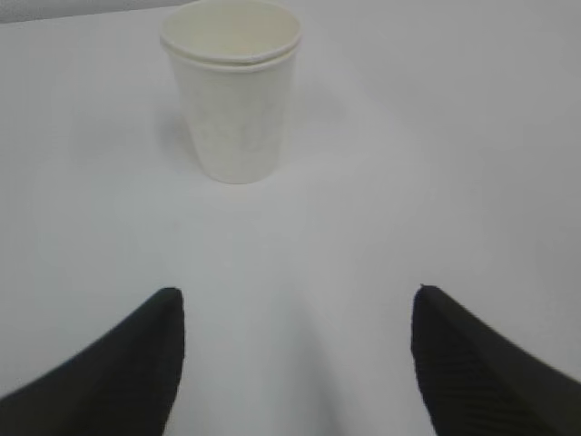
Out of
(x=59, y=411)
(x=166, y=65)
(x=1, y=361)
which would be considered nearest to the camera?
(x=59, y=411)

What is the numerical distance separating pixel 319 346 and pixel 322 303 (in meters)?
0.022

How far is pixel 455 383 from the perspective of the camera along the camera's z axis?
0.298 feet

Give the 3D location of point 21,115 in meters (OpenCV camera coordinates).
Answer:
(-0.189, -0.061, 0.316)

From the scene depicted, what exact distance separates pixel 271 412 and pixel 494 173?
0.199 m

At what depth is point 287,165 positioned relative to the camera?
0.931ft

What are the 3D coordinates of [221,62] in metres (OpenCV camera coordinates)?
(-0.033, -0.066, 0.210)

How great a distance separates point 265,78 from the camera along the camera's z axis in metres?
0.221

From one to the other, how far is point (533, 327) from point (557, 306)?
19 millimetres

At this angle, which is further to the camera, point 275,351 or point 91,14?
point 91,14

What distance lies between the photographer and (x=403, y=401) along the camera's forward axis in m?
0.181

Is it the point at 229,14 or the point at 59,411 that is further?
the point at 229,14

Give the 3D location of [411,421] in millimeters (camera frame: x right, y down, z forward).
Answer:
(47, 85, 176)

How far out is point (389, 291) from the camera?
218 mm

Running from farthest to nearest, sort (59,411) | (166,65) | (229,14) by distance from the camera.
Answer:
(166,65) → (229,14) → (59,411)

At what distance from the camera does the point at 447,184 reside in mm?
273

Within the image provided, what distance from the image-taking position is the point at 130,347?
0.086 metres

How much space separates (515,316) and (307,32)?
0.309 metres

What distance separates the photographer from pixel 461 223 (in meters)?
0.251

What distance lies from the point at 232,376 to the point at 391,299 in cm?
8.2

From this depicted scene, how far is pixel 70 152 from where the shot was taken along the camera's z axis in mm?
289

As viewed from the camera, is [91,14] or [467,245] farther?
[91,14]

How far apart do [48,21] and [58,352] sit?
351mm
